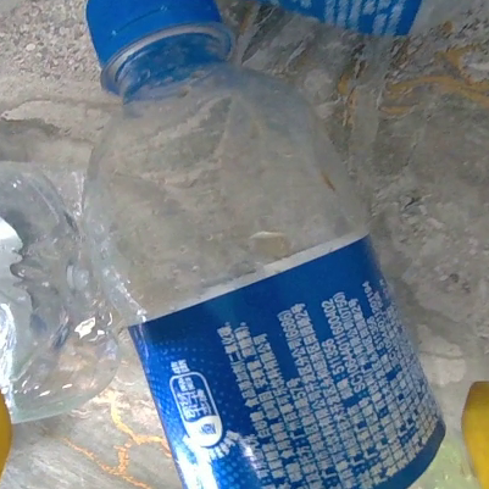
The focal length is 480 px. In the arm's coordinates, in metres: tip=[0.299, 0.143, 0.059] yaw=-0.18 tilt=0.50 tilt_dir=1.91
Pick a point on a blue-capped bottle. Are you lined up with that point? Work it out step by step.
Blue-capped bottle: at (255, 301)
Spot straight below the gripper: (237, 408)
Error right in the image ≈ 0.007 m
Error up in the image ≈ 0.024 m
Image right, in the arm's axes = (cos(yaw), sin(yaw)) = (cos(-0.18), sin(-0.18)) = (0.984, -0.179)
Image up, in the arm's axes = (-sin(yaw), cos(yaw)) = (0.179, 0.984)
Move = error right × image right + error up × image up = 0.007 × (0.984, -0.179) + 0.024 × (0.179, 0.984) = (0.011, 0.022) m
New position = tip + move = (0.299, 0.143) + (0.011, 0.022) = (0.310, 0.165) m
Distance to move = √(0.011² + 0.022²) = 0.025 m
Lined up (within 0.02 m)? 0.025 ≥ 0.02, so no
